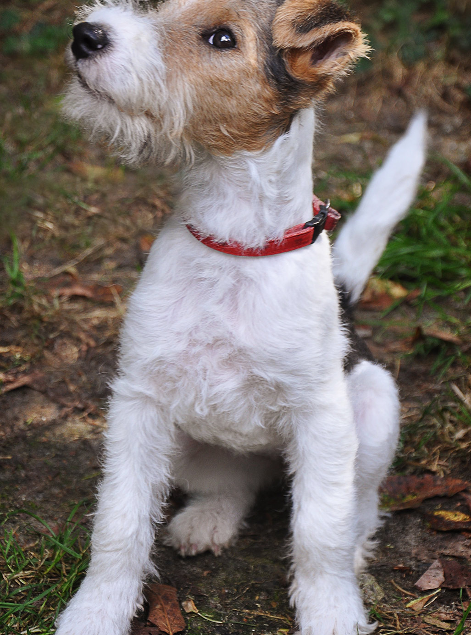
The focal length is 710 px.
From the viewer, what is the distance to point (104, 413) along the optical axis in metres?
4.03

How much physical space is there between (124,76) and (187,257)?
764 mm

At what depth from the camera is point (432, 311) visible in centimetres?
500

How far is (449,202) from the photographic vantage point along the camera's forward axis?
560 cm

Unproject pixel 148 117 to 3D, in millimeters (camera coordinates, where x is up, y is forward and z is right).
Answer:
(739, 2607, -322)

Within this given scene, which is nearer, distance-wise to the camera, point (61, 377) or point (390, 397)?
point (390, 397)

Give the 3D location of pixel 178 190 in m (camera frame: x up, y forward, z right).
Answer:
(0.53, 2.94, -0.24)

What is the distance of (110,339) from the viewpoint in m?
4.68

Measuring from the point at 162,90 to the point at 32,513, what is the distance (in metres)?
2.06

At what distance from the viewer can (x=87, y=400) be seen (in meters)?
4.21

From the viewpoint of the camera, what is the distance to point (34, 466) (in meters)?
3.70

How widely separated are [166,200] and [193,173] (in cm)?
310

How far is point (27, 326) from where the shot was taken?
15.2 ft

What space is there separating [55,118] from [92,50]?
404 centimetres

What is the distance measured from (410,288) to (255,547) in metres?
2.43

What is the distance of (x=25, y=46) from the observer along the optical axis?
22.4 ft

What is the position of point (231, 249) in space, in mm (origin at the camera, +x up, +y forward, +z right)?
(272, 2848, -15)

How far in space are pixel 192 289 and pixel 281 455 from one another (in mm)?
940

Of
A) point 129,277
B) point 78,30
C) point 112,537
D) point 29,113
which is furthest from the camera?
point 29,113

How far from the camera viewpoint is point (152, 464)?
2996mm

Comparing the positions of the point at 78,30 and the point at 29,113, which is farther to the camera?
the point at 29,113

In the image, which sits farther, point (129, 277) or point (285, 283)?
point (129, 277)

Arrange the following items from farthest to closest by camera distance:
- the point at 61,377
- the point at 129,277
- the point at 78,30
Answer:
the point at 129,277, the point at 61,377, the point at 78,30
